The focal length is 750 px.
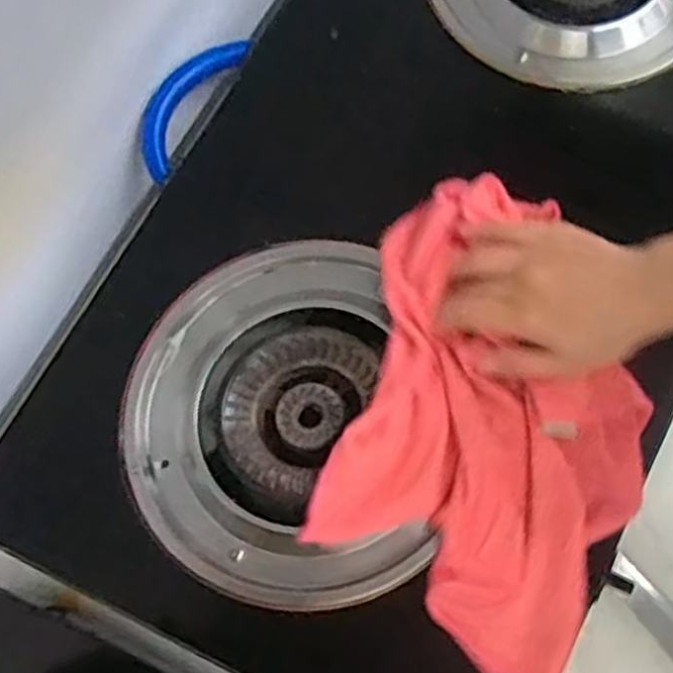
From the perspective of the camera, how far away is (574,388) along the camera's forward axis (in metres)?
0.43

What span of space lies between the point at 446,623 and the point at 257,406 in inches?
7.02

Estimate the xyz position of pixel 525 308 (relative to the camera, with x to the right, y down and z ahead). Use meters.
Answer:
(0.111, -0.015, 0.423)

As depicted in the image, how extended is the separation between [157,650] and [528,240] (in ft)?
1.12

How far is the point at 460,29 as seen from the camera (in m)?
0.55

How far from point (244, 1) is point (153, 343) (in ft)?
1.74

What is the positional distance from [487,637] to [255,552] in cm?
15.1

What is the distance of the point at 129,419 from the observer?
511mm

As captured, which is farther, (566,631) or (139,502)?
(139,502)

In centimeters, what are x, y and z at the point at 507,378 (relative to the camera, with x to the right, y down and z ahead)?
(10.7, 2.7, 45.0)

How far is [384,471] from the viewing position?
45.2cm

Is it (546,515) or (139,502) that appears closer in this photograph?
(546,515)

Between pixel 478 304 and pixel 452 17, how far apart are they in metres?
0.24

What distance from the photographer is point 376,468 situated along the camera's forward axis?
0.45m

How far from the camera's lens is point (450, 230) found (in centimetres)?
48.2

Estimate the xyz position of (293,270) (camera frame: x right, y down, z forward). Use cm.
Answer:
(-2.3, -4.2, 52.4)

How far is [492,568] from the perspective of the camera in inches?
16.78

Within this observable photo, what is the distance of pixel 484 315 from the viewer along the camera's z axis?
43.7cm

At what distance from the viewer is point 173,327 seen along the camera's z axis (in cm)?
52.1

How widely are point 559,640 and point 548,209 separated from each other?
270 mm
